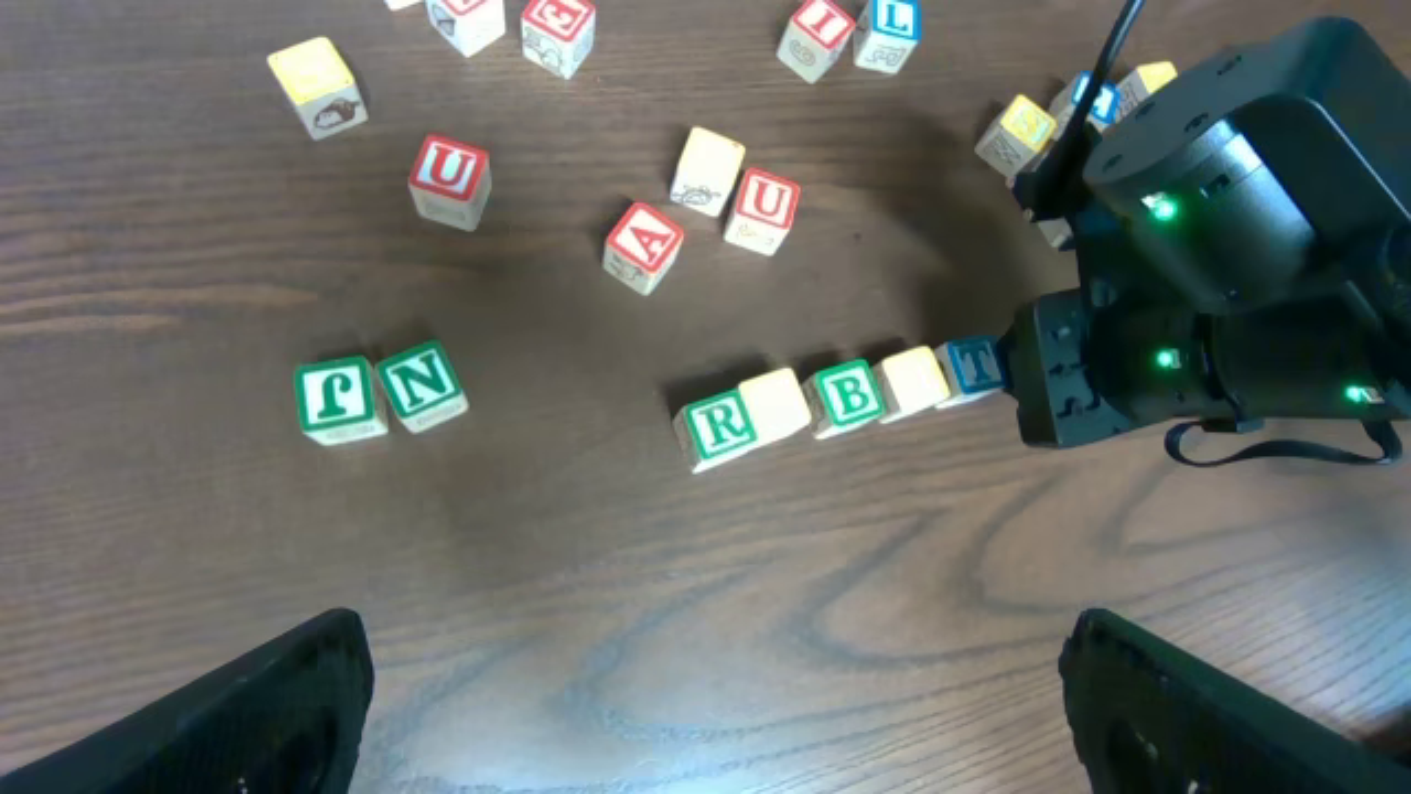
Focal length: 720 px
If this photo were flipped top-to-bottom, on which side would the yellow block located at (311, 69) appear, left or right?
left
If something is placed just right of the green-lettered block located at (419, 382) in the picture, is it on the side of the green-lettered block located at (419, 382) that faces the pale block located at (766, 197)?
yes
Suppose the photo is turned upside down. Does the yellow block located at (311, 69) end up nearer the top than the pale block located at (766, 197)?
no
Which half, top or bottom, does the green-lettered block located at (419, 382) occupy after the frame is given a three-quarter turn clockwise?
bottom
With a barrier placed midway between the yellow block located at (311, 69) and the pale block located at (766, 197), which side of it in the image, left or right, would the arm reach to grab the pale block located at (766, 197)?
right
